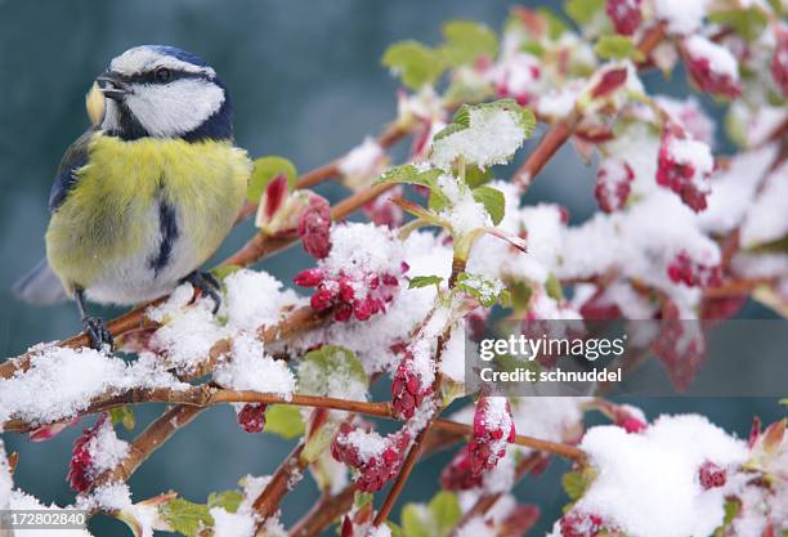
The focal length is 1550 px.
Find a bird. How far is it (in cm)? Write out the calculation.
Pixel: (142, 189)
Edges: (83, 329), (198, 58)
Size in pixels = √((198 - 83)² + (329 - 58)²) = 294 px
True size ≈ 6.5 cm
Depth = focal length × true size / size in pixels = 1550 × 6.5 / 294 = 34.3 cm
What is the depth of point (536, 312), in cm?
30.1
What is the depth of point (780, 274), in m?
0.370
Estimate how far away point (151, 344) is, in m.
0.282
